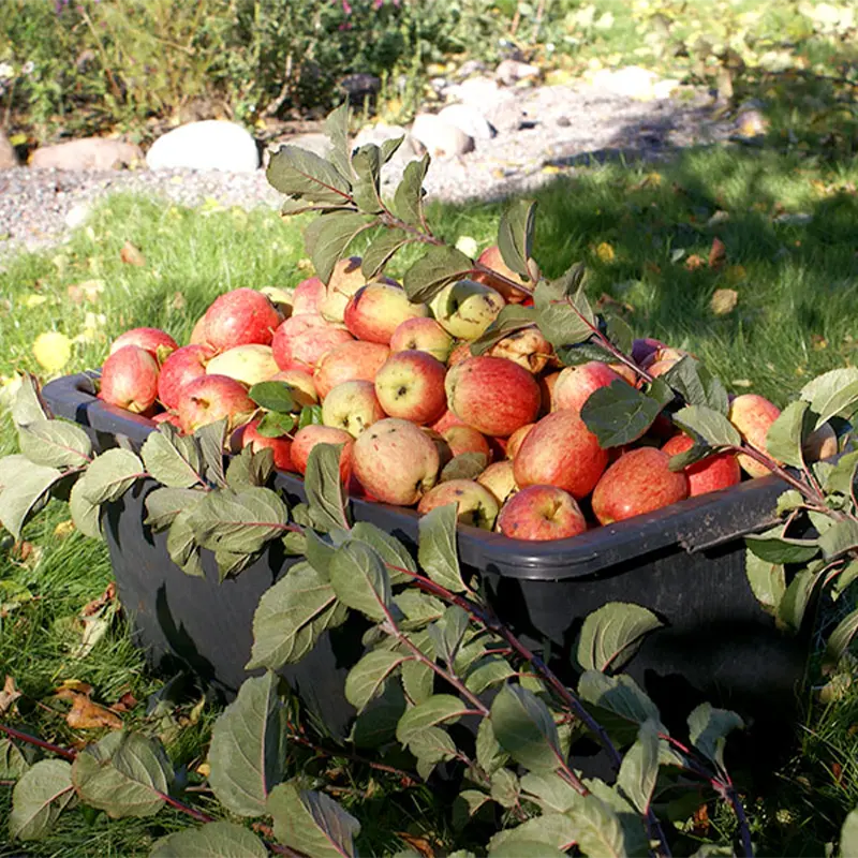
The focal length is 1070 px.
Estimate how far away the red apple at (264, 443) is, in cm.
199.9
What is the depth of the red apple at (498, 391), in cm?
186.1
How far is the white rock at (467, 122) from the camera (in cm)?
732.8
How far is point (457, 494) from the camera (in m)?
1.729
